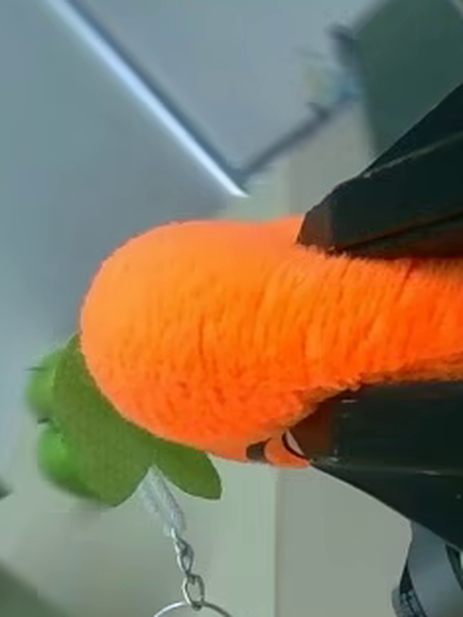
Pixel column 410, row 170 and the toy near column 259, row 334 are two centimetres apart.
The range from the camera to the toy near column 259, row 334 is eight centimetres.
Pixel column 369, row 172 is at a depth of seven centimetres.
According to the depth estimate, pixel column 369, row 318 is seven centimetres from the camera.
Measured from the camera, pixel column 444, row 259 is seven centimetres away.
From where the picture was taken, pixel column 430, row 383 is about seven centimetres away.
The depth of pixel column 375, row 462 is seven centimetres.
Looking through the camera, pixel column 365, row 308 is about seven centimetres away.
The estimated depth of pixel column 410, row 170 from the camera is seven centimetres.
